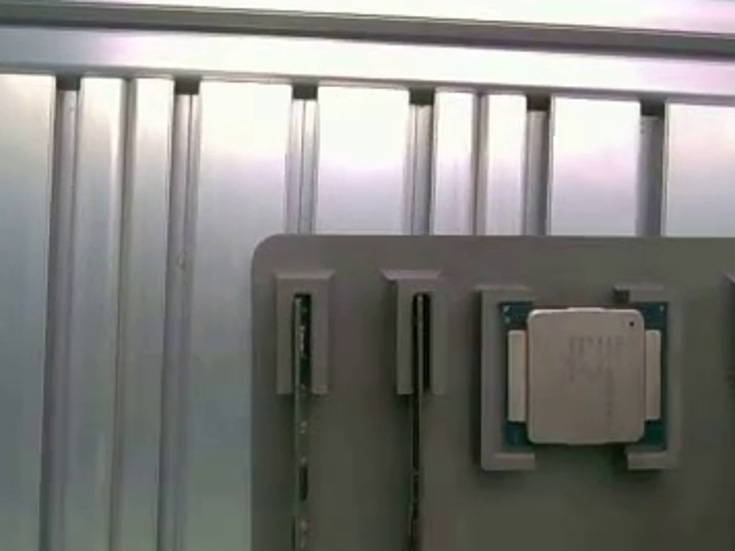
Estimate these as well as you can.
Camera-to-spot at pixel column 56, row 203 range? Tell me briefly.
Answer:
Maybe 26.9 centimetres.
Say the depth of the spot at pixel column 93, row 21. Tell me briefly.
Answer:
27.5 centimetres from the camera.
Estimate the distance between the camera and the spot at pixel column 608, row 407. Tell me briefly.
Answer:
26.0 centimetres.
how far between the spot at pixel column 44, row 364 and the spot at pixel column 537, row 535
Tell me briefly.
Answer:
Looks like 17.4 centimetres.
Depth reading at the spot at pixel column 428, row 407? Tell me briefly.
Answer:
26.7 centimetres or so.
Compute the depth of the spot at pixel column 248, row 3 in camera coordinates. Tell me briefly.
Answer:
Around 27.5 centimetres.
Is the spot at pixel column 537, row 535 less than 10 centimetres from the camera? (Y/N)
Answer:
N.
